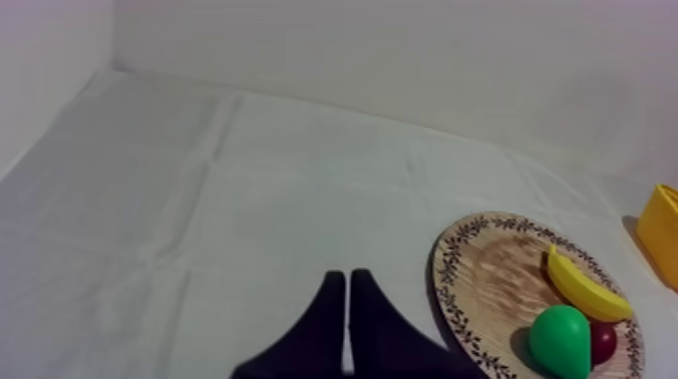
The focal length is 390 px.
Is point (451, 84) nearer the camera than the board at (485, 283) is?
a. Yes
b. No

b. No

Going by depth from the camera, is point (168, 171) the nearer one relative to the wedge at (661, 234)?
a. Yes
b. No

a. Yes

Who's farther from the camera here, point (555, 167) or point (235, 333)?
a. point (555, 167)
b. point (235, 333)

a. point (555, 167)

Going by depth from the camera, is point (227, 326) the nearer one relative to point (553, 23)?
a. No
b. Yes

b. Yes

How far is point (546, 126) from where the picture was taken?
a. 17.8in
b. 46.4in
c. 28.7in
d. 74.8in

c. 28.7in

Measure the board at (485, 283) to the wedge at (661, 234), straight line.
a. 19.2in
b. 27.7in

a. 19.2in

